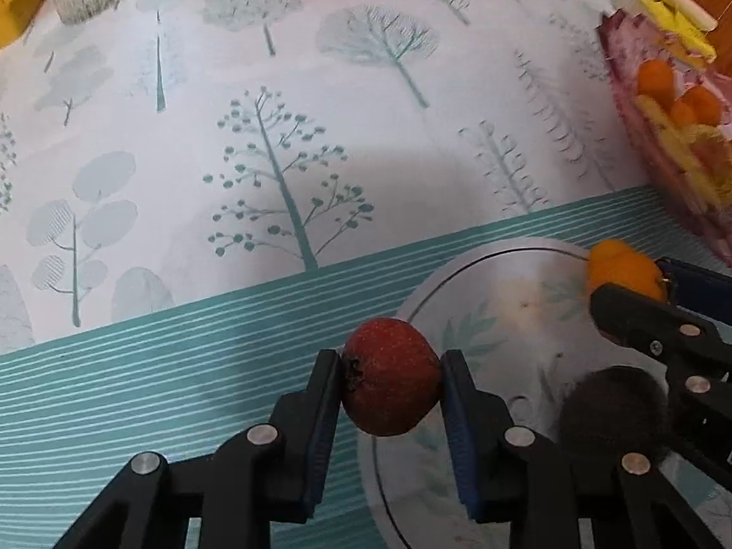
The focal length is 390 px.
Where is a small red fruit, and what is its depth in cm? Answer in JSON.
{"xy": [391, 367], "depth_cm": 10.4}
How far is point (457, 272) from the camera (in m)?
0.20
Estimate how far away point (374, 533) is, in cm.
14.1
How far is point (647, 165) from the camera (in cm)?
20.1
